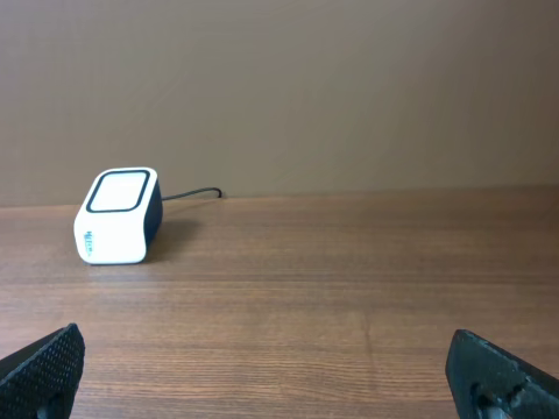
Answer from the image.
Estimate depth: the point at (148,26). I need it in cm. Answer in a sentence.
The camera is 52.0 cm from the point at (148,26).
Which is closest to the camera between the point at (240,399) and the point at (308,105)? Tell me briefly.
The point at (240,399), I think.
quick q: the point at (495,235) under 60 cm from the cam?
yes
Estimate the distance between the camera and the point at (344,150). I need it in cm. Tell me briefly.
About 59.5 cm from the camera.
